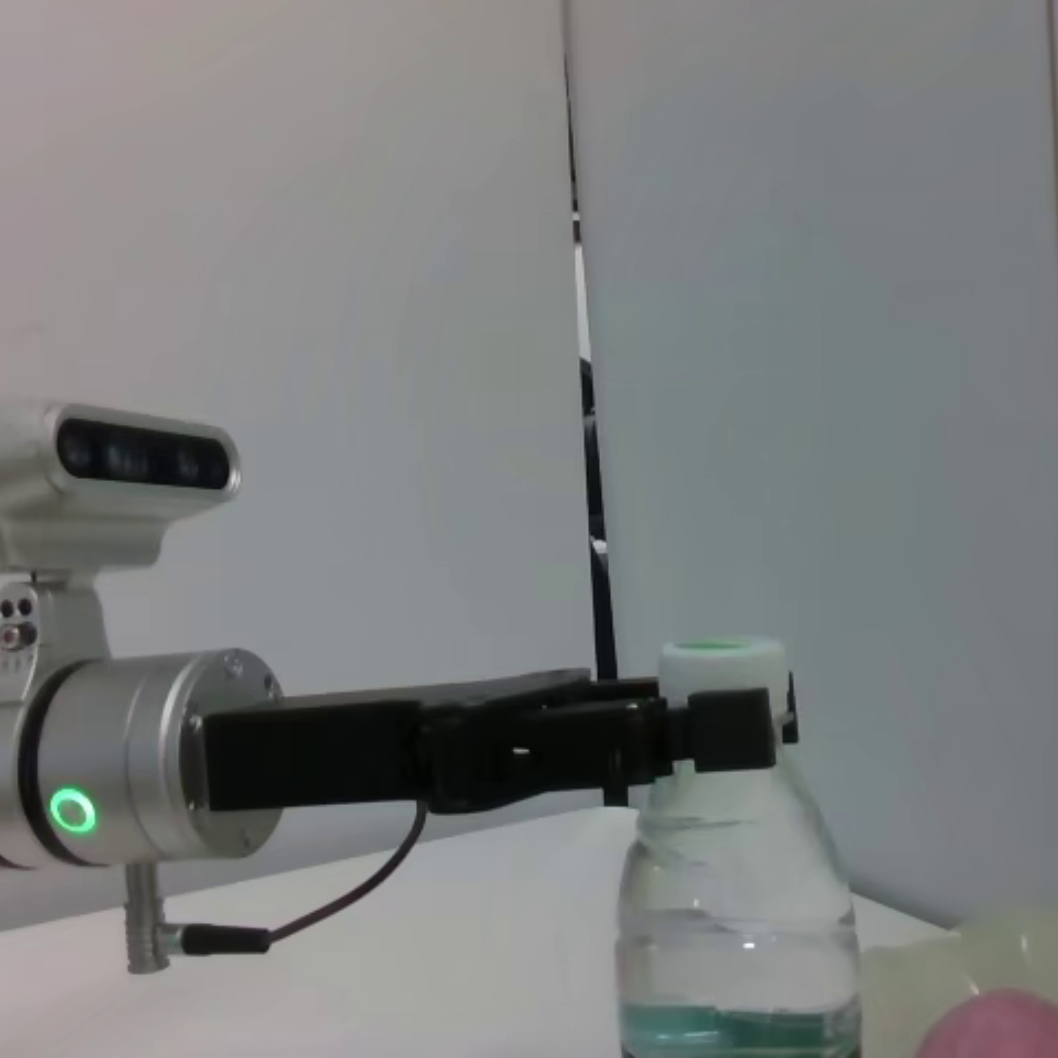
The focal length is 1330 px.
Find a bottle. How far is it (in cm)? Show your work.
Pixel: (737, 942)
Opposite edges: (631, 848), (832, 848)
Size in the image = 832 - 631 = 201 px
True size ≈ 4.7 cm
Depth = focal length * true size / size in the image = 1330 * 4.7 / 201 = 31.1 cm
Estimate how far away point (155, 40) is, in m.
0.76
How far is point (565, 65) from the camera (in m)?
0.88
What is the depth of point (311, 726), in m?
0.30
